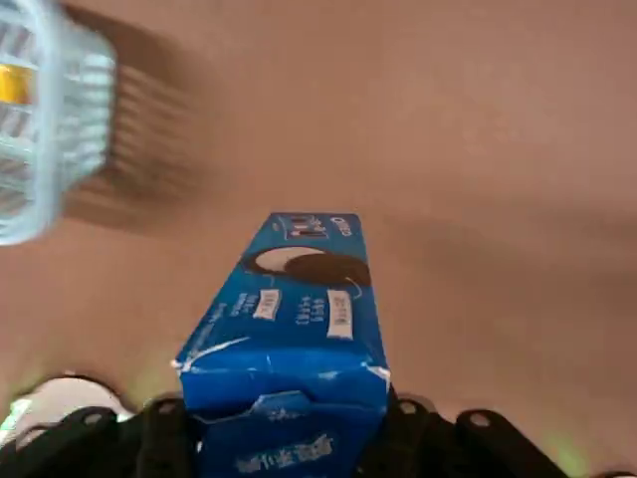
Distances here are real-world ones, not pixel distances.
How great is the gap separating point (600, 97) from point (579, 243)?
20.5cm

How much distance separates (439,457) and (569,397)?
0.75 m

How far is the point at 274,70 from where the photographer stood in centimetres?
46.8

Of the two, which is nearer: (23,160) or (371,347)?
(371,347)

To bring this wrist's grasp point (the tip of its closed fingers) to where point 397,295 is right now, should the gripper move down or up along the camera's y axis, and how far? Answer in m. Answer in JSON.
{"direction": "down", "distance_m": 0.027}

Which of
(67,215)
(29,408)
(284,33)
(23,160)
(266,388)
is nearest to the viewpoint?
(266,388)

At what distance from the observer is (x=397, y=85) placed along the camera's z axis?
18.90 inches

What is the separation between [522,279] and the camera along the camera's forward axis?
58.9 cm

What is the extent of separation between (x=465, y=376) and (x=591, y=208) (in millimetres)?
329

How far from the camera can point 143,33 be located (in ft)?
1.47

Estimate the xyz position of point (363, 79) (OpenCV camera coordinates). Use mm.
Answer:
(54, -204, 476)

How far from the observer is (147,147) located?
0.49 metres

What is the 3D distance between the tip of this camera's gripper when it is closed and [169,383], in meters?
0.57

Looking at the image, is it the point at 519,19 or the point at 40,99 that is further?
the point at 519,19

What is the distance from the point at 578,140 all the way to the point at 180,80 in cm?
52.3

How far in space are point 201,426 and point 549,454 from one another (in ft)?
2.85

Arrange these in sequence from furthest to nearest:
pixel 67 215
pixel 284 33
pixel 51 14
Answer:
1. pixel 67 215
2. pixel 284 33
3. pixel 51 14

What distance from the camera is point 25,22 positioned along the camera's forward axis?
1.443ft

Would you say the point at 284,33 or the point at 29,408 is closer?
the point at 284,33

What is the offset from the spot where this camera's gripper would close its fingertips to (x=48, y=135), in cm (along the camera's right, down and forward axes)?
(-21.8, -14.1, 16.2)

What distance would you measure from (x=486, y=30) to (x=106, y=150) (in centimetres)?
49.4

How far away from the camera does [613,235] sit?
1.865ft

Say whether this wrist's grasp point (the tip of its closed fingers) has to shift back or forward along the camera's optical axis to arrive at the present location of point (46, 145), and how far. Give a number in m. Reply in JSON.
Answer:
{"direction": "forward", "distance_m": 0.165}

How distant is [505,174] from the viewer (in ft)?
1.73

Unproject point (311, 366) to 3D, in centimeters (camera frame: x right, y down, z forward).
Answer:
(-0.2, 3.0, 9.5)

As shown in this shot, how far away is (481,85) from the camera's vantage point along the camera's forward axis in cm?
48.3

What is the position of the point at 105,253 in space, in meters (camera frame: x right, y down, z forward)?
(-0.306, 0.013, 0.546)
